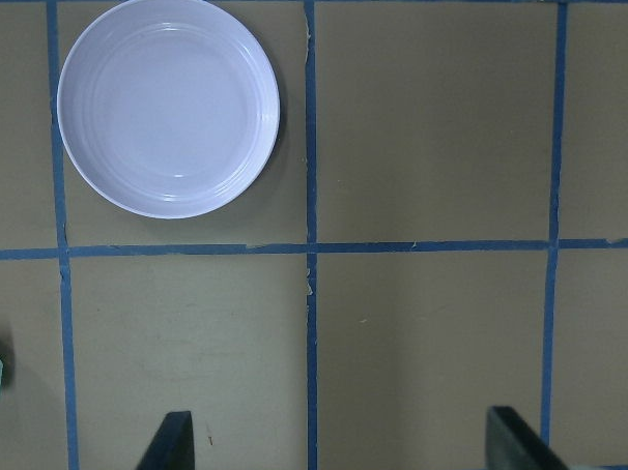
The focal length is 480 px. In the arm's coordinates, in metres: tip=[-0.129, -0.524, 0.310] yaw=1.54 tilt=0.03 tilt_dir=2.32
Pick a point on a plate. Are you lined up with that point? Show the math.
Plate: at (168, 106)
Going straight down, the gripper lands at: (304, 278)
Gap right in the picture ≈ -0.129 m
Gap up in the picture ≈ 0.169 m
Picture right, in the arm's axes = (cos(yaw), sin(yaw)) = (cos(1.54), sin(1.54)) = (0.031, 1.000)
Picture up, in the arm's axes = (-sin(yaw), cos(yaw)) = (-1.000, 0.031)
Move = gap right × picture right + gap up × picture up = -0.129 × (0.031, 1.000) + 0.169 × (-1.000, 0.031) = (-0.173, -0.124) m
Goal = tip + move = (-0.129, -0.524) + (-0.173, -0.124) = (-0.302, -0.648) m
Distance to move = √((-0.173)² + (-0.124)²) = 0.213 m
Lined up (within 0.02 m)? 0.213 ≥ 0.02, so no
